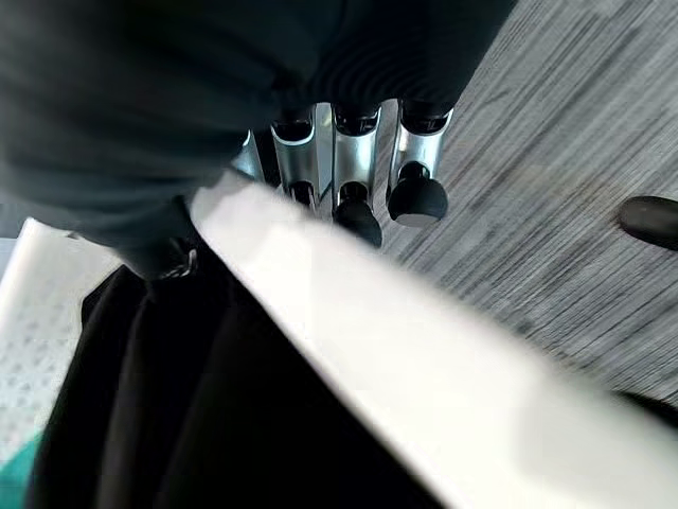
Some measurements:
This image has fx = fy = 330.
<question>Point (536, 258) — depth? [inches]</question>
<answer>Around 24.3 inches.</answer>
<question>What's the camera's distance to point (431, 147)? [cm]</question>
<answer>Around 11.8 centimetres.</answer>
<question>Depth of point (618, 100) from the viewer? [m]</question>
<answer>Around 0.532 metres.</answer>
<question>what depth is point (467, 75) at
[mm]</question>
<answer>Around 77 millimetres.</answer>
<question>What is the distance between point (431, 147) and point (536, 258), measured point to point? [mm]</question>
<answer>Around 614 millimetres.</answer>
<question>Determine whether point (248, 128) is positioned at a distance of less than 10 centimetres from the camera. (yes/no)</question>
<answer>Yes.</answer>
